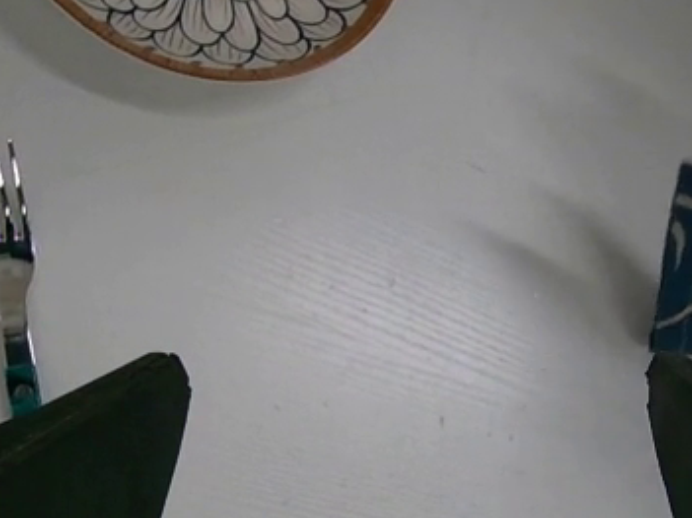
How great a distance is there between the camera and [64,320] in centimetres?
36.7

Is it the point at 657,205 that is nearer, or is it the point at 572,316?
the point at 572,316

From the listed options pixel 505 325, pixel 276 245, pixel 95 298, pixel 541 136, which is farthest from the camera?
pixel 541 136

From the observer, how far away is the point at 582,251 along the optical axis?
0.46 meters

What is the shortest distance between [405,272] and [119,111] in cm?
16.5

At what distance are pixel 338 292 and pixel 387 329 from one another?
0.03 meters

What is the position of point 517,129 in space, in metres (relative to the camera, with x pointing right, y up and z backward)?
(0.104, 0.079, -0.463)

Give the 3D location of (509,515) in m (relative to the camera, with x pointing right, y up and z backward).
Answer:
(0.090, -0.141, -0.411)

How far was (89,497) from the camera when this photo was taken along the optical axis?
4.50 inches

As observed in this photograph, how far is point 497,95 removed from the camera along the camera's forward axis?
18.23 inches

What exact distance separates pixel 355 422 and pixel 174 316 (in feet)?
0.34

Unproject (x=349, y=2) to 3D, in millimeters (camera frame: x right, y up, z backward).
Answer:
(3, 138, -424)

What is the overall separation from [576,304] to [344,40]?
202 mm

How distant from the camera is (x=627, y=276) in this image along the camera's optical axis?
0.47 m

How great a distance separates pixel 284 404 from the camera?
0.39 m

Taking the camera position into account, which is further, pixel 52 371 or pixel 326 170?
pixel 326 170

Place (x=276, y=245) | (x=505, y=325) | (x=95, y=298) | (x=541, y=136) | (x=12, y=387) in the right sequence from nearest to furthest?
(x=12, y=387) < (x=95, y=298) < (x=276, y=245) < (x=505, y=325) < (x=541, y=136)

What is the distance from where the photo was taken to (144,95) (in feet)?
1.31

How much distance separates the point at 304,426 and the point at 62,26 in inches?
8.94

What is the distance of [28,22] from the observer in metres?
0.39

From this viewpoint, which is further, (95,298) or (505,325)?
(505,325)

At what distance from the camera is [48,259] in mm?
370

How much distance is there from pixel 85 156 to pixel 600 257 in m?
0.29
